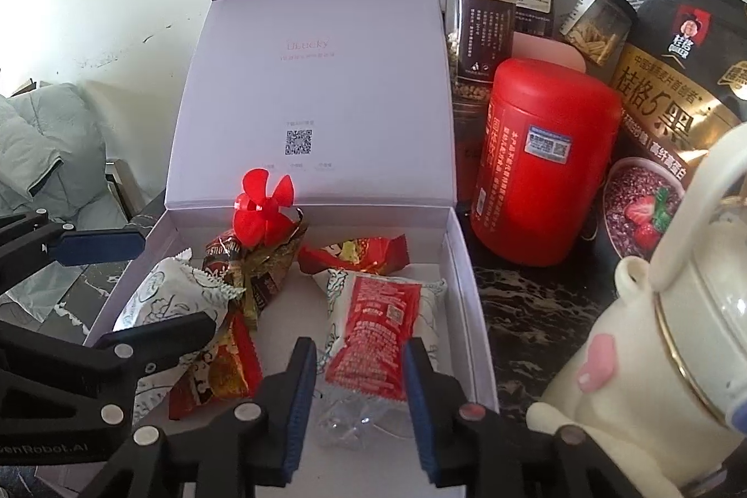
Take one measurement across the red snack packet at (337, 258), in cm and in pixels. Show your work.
True size ≈ 7.4 cm
Opposite edges: (298, 261), (407, 254)
Size in pixels = √((407 - 298)² + (261 - 254)²) = 109 px
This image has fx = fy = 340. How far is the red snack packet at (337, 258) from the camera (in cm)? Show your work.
Depth = focal length · true size / size in pixels = 340 · 7.4 / 109 = 23.1 cm
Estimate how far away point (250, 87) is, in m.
0.241
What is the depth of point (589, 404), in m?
0.099
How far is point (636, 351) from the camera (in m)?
0.086
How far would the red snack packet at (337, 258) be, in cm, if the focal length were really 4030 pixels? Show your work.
Depth = focal length · true size / size in pixels = 4030 · 7.4 / 109 = 273.6 cm
